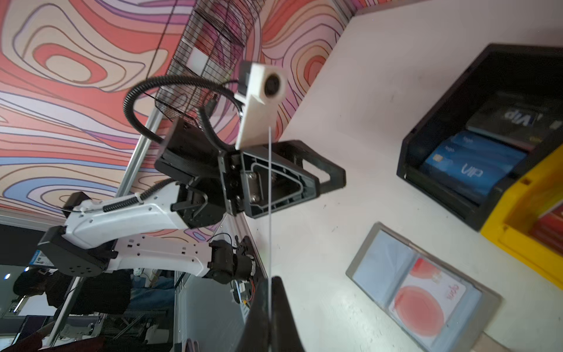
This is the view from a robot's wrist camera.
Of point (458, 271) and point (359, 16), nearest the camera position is point (458, 271).
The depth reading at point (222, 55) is 57 centimetres.
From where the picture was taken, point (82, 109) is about 53 centimetres away.
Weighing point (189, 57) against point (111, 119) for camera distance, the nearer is point (189, 57).
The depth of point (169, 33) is 51 centimetres.
